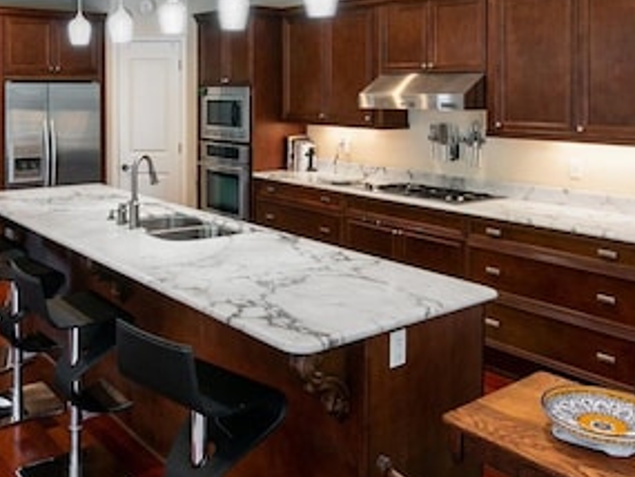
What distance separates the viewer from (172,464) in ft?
7.66

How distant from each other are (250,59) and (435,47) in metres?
1.90

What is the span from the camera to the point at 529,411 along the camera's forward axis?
2.29 meters

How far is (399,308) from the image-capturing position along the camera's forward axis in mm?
2589

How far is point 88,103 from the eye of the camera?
7.12 m

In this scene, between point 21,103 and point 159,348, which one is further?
point 21,103

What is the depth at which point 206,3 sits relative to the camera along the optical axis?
734 centimetres

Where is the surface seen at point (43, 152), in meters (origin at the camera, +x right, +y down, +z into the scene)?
(-2.50, -0.78, 6.88)

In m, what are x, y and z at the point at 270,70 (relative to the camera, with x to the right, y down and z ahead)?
(-0.42, -1.47, 6.74)

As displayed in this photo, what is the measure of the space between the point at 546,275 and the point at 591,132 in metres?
0.86

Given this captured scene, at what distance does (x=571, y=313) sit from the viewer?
438 cm

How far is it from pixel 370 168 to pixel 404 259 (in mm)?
1338

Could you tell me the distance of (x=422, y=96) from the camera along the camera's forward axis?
5190 millimetres

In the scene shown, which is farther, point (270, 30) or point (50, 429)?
point (270, 30)

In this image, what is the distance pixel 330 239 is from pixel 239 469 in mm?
2927

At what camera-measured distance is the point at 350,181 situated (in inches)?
243

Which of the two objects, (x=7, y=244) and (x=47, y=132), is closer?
(x=7, y=244)

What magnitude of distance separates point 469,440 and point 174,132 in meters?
5.66

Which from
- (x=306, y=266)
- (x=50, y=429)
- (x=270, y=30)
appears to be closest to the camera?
(x=306, y=266)

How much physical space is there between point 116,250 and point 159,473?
3.39 feet

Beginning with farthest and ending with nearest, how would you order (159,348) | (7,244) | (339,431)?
(7,244), (339,431), (159,348)

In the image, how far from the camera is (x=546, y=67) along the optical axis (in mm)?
4730

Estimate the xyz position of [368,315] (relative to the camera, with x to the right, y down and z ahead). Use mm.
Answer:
(156, 242, 2502)
